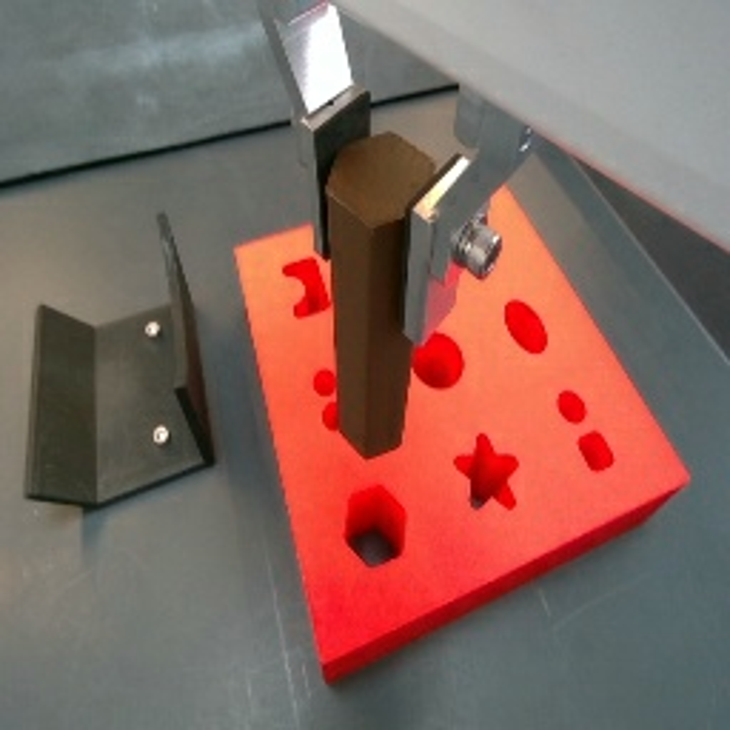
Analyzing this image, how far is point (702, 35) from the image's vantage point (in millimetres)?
52

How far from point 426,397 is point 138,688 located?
209 mm

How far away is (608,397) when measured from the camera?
11.24 inches

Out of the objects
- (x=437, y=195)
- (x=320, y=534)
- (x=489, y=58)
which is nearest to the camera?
(x=489, y=58)

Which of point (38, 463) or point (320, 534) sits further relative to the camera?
point (38, 463)

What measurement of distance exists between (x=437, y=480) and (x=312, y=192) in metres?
0.16

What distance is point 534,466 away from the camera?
0.860ft

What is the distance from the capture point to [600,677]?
0.26 meters

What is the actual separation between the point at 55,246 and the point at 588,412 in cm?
45.0

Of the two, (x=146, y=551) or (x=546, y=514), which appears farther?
(x=146, y=551)

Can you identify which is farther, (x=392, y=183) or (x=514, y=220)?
(x=514, y=220)

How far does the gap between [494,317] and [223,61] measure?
35.5 centimetres

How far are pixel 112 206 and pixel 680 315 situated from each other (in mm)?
527

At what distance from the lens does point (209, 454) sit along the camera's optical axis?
30.2 centimetres

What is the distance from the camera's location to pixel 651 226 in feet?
1.34

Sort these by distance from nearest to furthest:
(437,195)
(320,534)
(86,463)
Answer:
(437,195) < (320,534) < (86,463)

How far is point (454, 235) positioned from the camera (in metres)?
0.11

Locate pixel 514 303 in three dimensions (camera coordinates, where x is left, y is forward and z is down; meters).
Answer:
(-0.115, 0.323, -0.033)

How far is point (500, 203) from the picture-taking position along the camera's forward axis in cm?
36.7

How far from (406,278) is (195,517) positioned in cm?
22.3

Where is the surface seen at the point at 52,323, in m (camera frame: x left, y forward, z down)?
(0.222, 0.322, -0.022)

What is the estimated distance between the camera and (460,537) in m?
0.24

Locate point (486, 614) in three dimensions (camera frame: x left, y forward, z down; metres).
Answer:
(-0.079, 0.271, 0.115)
